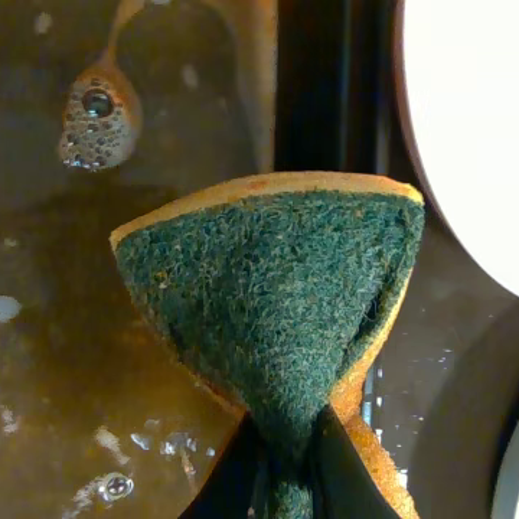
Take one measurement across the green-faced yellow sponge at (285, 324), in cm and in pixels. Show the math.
True span ≈ 4.8 cm
Edges: (203, 379), (419, 235)
Span in the image = √((419 − 203)² + (379 − 235)²) = 260 px
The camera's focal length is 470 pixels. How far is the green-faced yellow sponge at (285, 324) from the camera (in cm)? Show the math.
Depth = focal length × true span / span in the image = 470 × 4.8 / 260 = 8.7 cm
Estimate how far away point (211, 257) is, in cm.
8.4
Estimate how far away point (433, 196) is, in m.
0.143
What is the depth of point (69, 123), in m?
0.125
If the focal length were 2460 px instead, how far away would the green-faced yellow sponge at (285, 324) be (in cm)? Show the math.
Depth = focal length × true span / span in the image = 2460 × 4.8 / 260 = 45.4 cm
